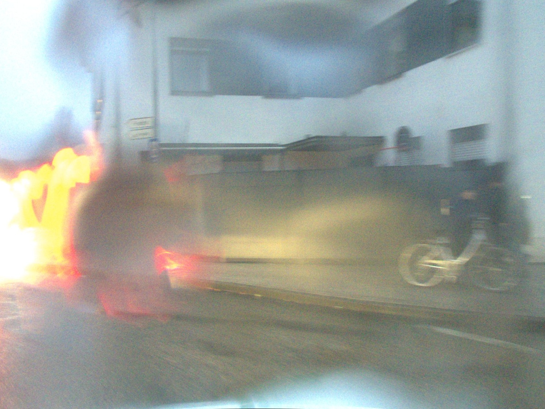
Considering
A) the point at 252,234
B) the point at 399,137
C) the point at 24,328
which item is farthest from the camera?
the point at 399,137

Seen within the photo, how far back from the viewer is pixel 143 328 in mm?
7010

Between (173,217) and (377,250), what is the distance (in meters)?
5.31

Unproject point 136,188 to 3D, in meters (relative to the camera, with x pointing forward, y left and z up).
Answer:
(15.29, 3.80, 0.42)

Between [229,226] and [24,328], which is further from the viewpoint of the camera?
[229,226]

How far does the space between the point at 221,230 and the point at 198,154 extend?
204 inches

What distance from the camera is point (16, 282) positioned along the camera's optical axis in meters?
11.0

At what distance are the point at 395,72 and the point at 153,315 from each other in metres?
11.6

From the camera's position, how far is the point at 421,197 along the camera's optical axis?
11.6 m

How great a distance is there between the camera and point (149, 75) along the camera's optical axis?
16867 millimetres

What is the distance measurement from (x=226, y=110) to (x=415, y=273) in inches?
398

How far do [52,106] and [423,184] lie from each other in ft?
94.2

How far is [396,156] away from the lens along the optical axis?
15893 mm

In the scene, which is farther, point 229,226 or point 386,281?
point 229,226

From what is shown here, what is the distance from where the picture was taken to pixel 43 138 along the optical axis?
3400 cm

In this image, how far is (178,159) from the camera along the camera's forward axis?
17.2 m

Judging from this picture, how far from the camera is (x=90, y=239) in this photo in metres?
16.4

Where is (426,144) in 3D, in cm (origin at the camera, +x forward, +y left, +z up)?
(1439, -400, 150)

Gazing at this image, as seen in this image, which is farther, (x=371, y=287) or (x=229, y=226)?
(x=229, y=226)

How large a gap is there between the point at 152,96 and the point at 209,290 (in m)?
8.77

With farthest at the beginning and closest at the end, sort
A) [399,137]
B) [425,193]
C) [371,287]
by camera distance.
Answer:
[399,137] → [425,193] → [371,287]

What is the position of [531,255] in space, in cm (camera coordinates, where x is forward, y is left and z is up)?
(985, -456, -86)

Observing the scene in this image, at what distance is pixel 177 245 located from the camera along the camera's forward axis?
14009mm
